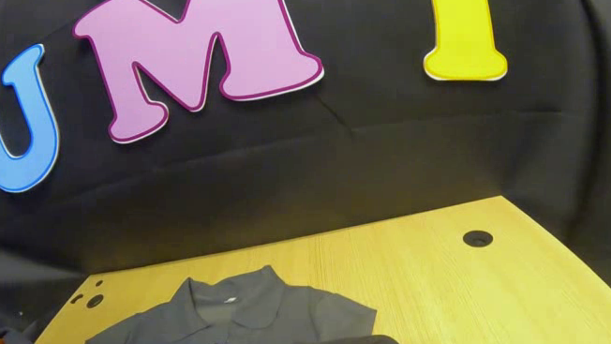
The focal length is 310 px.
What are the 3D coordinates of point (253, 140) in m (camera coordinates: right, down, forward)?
(-0.082, -0.059, 0.474)

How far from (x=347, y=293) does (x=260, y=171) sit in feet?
0.873

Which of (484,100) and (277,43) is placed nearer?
(277,43)

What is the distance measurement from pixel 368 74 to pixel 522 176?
1.395ft

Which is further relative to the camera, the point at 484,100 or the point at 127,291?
the point at 127,291

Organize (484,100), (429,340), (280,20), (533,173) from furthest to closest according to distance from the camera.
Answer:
1. (533,173)
2. (484,100)
3. (280,20)
4. (429,340)

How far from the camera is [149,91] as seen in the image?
411 millimetres

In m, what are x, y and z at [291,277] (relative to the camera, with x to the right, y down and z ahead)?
(-0.024, 0.202, 0.479)

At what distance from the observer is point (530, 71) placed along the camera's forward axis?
42.3cm

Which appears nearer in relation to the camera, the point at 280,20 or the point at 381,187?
the point at 280,20

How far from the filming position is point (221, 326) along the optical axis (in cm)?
38.4

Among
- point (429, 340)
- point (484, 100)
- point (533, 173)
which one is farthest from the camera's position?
point (533, 173)

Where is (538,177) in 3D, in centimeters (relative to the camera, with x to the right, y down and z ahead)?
(51.3, -1.7, 52.4)

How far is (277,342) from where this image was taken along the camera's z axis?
330 millimetres

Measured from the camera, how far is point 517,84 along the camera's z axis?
43.8cm

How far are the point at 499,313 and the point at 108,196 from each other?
687mm

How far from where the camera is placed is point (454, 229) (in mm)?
497

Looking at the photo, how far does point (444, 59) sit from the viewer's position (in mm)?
420

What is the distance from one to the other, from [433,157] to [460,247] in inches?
7.44

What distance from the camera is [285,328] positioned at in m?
0.353

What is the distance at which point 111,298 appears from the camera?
536 mm

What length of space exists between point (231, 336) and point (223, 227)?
0.260m

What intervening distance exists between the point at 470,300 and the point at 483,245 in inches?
5.67
